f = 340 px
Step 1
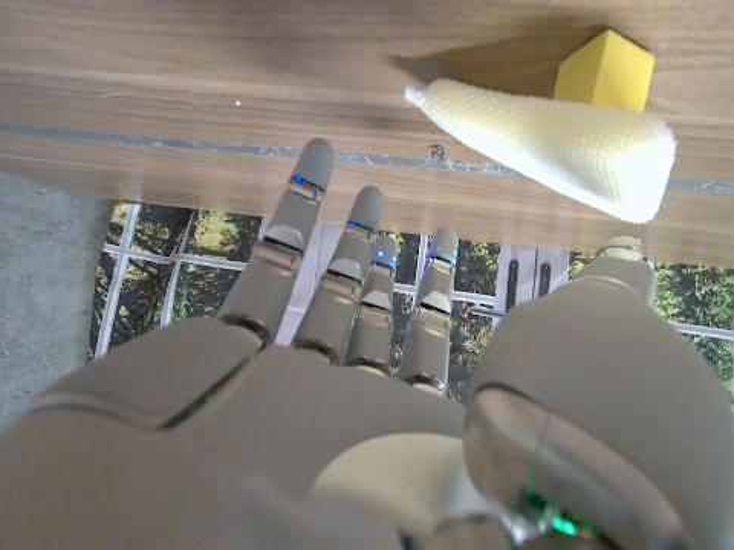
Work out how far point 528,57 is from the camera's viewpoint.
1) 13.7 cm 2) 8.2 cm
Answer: 1) 13.7 cm
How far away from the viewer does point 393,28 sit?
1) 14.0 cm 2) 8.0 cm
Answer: 1) 14.0 cm
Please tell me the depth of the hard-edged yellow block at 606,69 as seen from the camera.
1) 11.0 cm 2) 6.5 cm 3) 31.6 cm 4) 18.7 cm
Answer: 1) 11.0 cm
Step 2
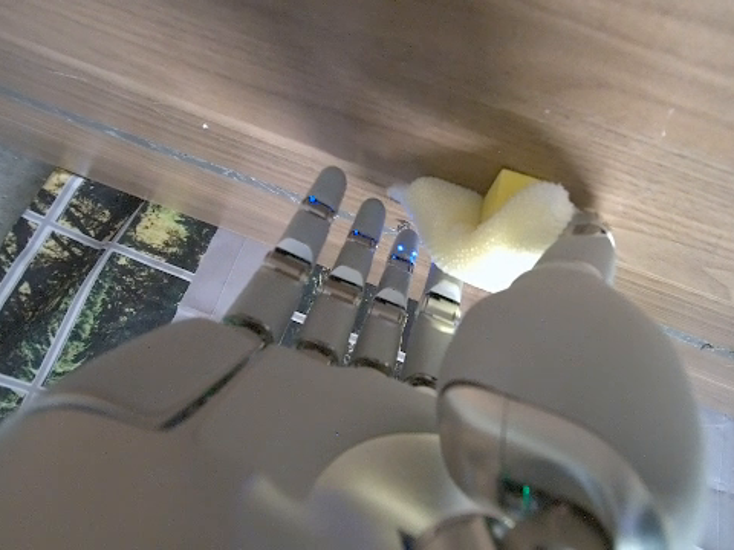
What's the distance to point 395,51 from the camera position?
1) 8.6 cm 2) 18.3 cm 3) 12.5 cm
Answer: 1) 8.6 cm
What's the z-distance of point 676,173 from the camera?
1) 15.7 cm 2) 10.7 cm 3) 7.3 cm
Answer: 3) 7.3 cm
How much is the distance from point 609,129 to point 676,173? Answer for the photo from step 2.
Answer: 2.1 cm
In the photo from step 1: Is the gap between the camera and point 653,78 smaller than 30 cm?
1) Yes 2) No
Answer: 1) Yes
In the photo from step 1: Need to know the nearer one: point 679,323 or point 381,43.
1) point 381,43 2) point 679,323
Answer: 1) point 381,43
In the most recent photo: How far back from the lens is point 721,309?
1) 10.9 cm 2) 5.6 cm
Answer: 1) 10.9 cm
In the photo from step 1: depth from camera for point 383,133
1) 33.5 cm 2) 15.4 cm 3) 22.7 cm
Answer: 3) 22.7 cm
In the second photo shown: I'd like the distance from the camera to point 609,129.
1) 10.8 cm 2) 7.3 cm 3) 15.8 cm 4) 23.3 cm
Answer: 2) 7.3 cm
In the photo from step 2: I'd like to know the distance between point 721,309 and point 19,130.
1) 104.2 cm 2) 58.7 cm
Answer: 2) 58.7 cm
